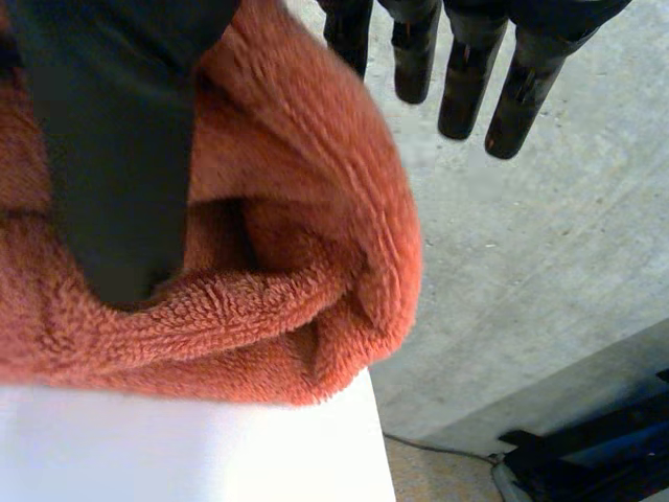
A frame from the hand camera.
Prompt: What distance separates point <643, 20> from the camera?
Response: 50.6 cm

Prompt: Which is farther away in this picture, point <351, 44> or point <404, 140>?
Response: point <404, 140>

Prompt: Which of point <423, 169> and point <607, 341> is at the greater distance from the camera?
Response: point <607, 341>

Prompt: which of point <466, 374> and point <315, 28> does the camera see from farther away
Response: point <466, 374>

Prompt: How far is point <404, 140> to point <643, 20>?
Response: 32.1 cm

